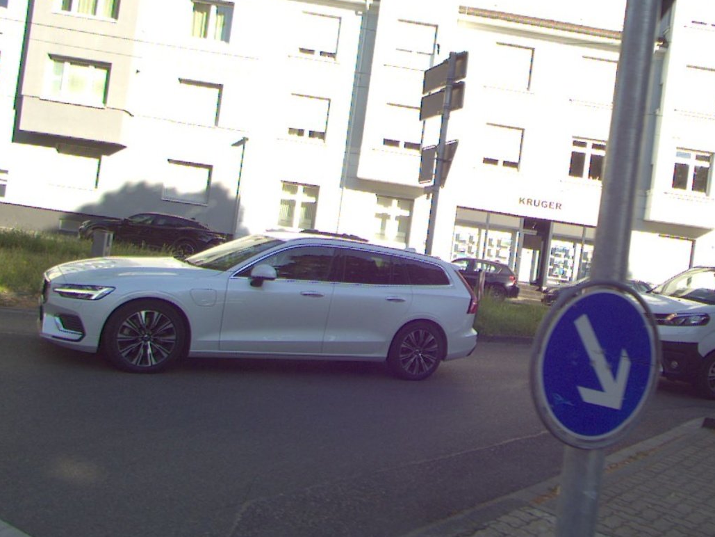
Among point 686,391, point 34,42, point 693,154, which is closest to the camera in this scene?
point 686,391

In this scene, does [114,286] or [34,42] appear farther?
[34,42]

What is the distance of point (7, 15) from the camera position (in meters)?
28.4

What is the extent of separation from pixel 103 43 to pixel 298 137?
7.78 m

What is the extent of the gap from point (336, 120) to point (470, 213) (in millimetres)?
6405

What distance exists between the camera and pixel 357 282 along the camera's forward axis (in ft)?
29.5

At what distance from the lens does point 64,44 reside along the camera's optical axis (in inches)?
1076

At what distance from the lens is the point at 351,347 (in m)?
7.43

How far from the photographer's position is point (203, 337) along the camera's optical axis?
267 inches

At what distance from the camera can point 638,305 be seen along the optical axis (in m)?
2.65

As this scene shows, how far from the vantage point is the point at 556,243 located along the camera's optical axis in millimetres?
27370

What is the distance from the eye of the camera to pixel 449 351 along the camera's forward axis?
794 centimetres

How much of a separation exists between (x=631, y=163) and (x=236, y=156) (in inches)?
624

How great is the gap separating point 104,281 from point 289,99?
2226cm

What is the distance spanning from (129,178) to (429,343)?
22787 mm

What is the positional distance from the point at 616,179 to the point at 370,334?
22.2m

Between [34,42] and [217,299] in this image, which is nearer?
[217,299]

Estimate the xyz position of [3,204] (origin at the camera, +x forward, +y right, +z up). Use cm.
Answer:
(2855, -1342, 240)

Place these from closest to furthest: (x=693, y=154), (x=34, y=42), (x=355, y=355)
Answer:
(x=355, y=355) → (x=693, y=154) → (x=34, y=42)

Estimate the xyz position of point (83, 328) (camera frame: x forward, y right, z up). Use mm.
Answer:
(6438, -2370, -504)

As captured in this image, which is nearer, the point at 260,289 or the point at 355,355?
the point at 260,289

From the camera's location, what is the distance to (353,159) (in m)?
27.5

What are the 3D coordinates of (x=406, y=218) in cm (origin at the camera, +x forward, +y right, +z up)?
(2793, 203, 196)
